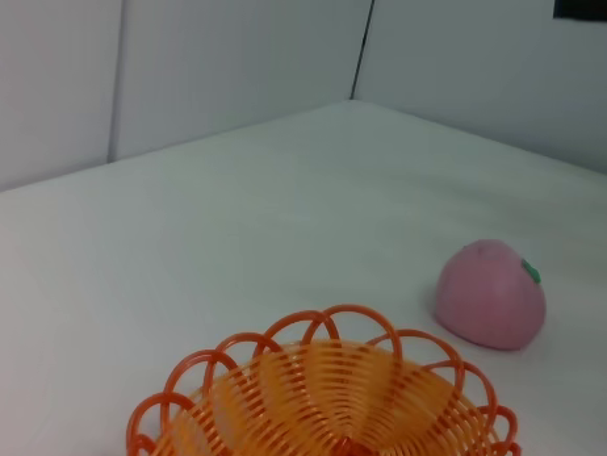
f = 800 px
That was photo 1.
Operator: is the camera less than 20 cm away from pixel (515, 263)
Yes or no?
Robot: no
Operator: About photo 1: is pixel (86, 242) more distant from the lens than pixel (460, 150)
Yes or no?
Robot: no
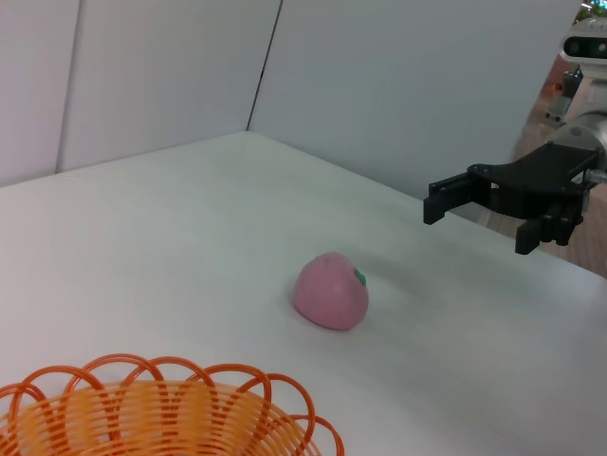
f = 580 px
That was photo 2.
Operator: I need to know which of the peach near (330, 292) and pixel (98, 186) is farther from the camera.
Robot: Pixel (98, 186) is farther.
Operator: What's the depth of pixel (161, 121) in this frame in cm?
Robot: Roughly 66.6 cm.
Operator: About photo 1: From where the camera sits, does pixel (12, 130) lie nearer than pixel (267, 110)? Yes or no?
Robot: yes
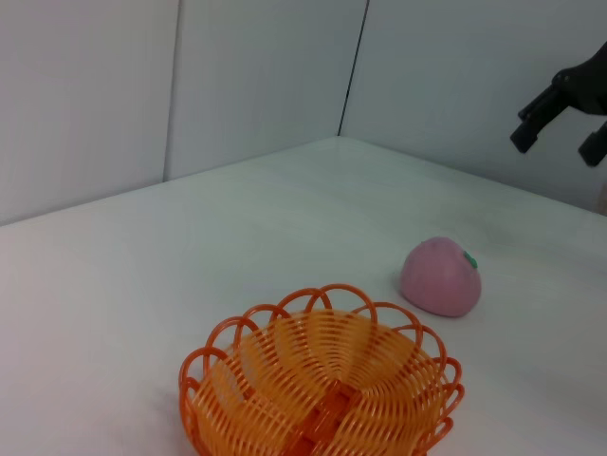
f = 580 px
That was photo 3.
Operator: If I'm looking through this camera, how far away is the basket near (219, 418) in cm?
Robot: 27.2 cm from the camera.
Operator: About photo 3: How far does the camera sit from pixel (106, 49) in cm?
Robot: It's roughly 46.5 cm from the lens.
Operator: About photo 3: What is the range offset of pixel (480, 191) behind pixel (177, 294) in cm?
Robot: 34.8 cm, approximately.
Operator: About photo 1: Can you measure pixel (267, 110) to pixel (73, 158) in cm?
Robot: Estimated: 23.5 cm.
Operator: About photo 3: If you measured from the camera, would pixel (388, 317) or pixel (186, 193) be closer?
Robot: Pixel (388, 317).
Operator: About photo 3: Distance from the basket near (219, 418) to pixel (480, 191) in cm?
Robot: About 56.2 cm, straight-line.
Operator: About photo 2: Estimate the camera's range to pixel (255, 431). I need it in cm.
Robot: Its depth is about 31.7 cm.
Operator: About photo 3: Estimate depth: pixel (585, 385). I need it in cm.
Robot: 38.5 cm from the camera.
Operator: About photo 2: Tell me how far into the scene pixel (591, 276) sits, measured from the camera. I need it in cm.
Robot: Approximately 74.1 cm.
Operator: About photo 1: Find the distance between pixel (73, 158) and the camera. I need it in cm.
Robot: 54.8 cm.
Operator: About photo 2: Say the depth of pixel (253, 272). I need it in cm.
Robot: 49.5 cm, roughly.
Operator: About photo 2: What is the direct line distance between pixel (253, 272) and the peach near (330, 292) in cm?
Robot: Around 9.0 cm.
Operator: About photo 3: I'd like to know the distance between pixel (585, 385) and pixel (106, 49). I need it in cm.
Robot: 42.9 cm
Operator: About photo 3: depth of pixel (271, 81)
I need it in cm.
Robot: I'd estimate 67.3 cm.
